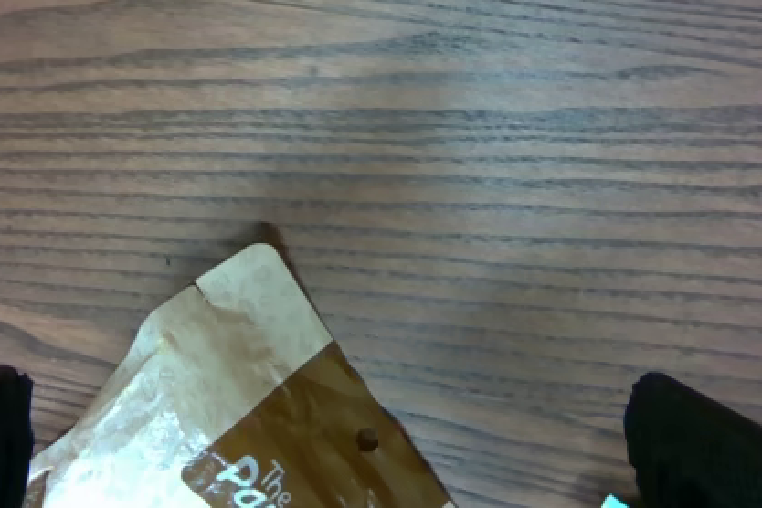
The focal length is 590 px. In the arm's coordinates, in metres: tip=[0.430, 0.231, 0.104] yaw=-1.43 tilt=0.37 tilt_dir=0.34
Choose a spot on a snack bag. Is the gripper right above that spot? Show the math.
Snack bag: at (232, 424)
Going straight down, the gripper lands at: (368, 265)
Gap right in the image ≈ -0.040 m
Gap up in the image ≈ -0.046 m
Image right, in the arm's axes = (cos(yaw), sin(yaw)) = (cos(-1.43), sin(-1.43)) = (0.140, -0.990)
Image up, in the arm's axes = (-sin(yaw), cos(yaw)) = (0.990, 0.140)
Move = gap right · image right + gap up · image up = -0.040 · (0.140, -0.990) + (-0.046) · (0.990, 0.140) = (-0.051, 0.033) m
Goal = tip + move = (0.430, 0.231) + (-0.051, 0.033) = (0.379, 0.264) m
Distance to move = √((-0.051)² + 0.033²) = 0.061 m
Lined up (within 0.02 m)? 0.061 ≥ 0.02, so no
